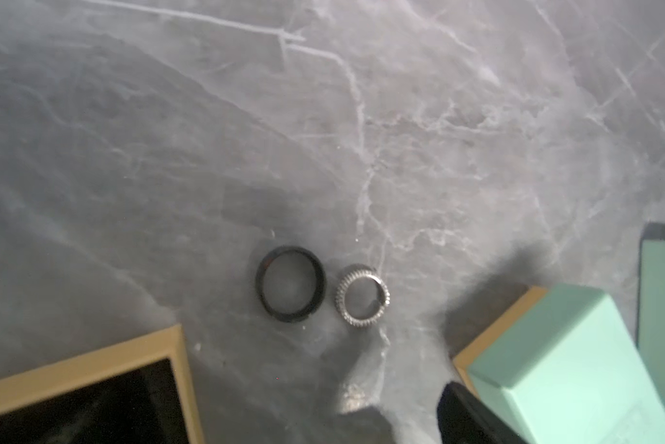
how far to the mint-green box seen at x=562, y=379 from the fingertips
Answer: 8.4 centimetres.
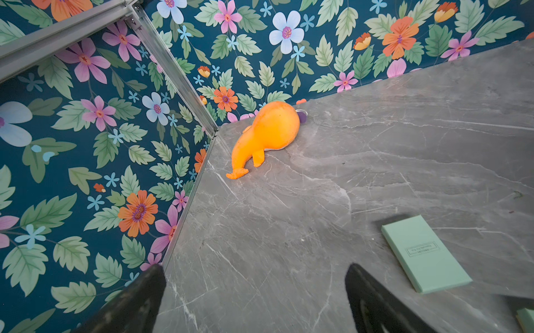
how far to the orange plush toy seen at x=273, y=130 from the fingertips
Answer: 37.0 centimetres.
